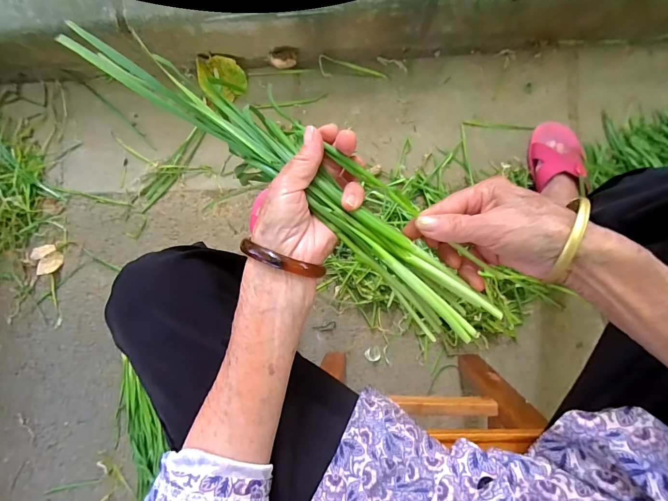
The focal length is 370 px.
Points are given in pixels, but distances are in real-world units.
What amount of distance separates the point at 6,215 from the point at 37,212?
55 millimetres

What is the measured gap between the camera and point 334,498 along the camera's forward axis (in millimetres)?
287

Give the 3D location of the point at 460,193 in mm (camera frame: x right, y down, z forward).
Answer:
(93, -42, 271)

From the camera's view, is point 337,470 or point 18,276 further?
point 18,276

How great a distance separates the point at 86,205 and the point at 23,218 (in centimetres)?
12.4

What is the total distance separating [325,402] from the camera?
328 millimetres

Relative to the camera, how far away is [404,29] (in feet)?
2.156

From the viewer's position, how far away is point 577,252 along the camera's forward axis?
22.1cm

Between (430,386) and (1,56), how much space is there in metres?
0.996

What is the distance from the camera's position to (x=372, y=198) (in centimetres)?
69.5

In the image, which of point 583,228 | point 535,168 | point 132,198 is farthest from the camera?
point 132,198

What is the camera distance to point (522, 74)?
689mm

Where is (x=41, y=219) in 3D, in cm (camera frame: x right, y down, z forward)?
(-59.8, -6.3, 75.5)

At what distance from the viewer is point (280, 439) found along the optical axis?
268 millimetres

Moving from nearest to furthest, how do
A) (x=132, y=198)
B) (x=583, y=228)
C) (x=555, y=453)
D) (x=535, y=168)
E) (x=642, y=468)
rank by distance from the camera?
(x=583, y=228) < (x=642, y=468) < (x=555, y=453) < (x=535, y=168) < (x=132, y=198)

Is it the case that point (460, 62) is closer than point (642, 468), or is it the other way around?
point (642, 468)

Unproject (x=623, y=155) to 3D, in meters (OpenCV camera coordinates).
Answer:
(0.525, -0.172, 0.669)

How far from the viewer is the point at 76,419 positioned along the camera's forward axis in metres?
0.759

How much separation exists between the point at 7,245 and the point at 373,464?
0.848 metres

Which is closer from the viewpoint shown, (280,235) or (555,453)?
(280,235)

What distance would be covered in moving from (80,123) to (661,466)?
991mm

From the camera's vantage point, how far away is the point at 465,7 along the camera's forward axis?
595 mm

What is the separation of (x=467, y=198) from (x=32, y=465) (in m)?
1.003
